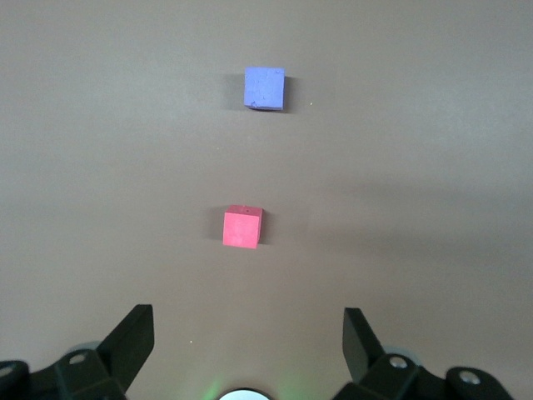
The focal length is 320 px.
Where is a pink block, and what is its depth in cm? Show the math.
Position in the image: (241, 218)
Endpoints: (239, 246), (244, 206)
Span in pixels = √((244 − 239)² + (246 − 206)²) = 40 px
Real span ≈ 7.2 cm
Distance from the camera = focal length × real span ÷ span in pixels = 320 × 7.2 ÷ 40 = 57.6 cm
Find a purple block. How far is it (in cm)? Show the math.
Position in the image: (263, 81)
Endpoints: (263, 109), (265, 67)
Span in pixels = √((265 − 263)² + (109 − 67)²) = 42 px
Real span ≈ 6.3 cm
Distance from the camera = focal length × real span ÷ span in pixels = 320 × 6.3 ÷ 42 = 48.0 cm
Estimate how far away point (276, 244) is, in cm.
61.8
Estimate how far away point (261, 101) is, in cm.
50.9
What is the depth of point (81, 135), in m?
0.594
